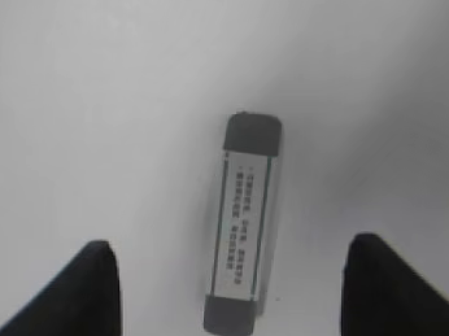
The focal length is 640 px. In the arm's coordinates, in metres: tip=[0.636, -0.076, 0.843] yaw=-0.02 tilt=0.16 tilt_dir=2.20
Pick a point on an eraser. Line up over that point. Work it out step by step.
Eraser: at (245, 222)
Where the gripper would land: (249, 181)
Gap right in the image ≈ -0.001 m
Gap up in the image ≈ -0.013 m
Image right, in the arm's axes = (cos(yaw), sin(yaw)) = (cos(-0.02), sin(-0.02)) = (1.000, -0.020)
Image up, in the arm's axes = (-sin(yaw), cos(yaw)) = (0.020, 1.000)
Move = gap right × image right + gap up × image up = -0.001 × (1.000, -0.020) + (-0.013) × (0.020, 1.000) = (-0.001, -0.013) m
Target = tip + move = (0.636, -0.076) + (-0.001, -0.013) = (0.635, -0.089) m
Distance to move = √((-0.001)² + (-0.013)²) = 0.013 m
Lined up before moving (within 0.02 m)? 0.013 < 0.02, so yes
